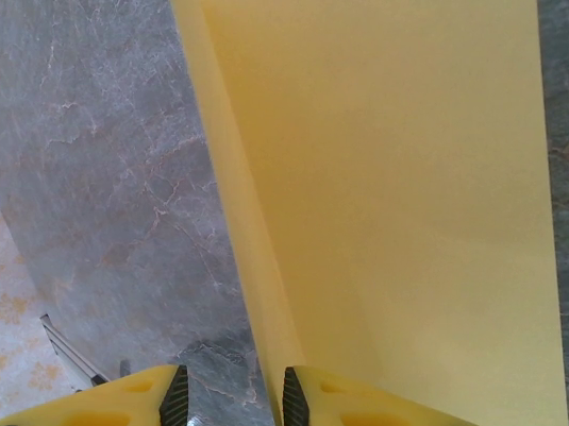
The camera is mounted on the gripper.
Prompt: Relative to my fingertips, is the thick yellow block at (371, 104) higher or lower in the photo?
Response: higher

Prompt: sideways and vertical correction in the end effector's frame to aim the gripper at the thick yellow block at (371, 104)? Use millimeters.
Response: right 37 mm, up 53 mm

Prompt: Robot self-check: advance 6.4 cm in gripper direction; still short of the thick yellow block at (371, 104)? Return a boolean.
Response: false

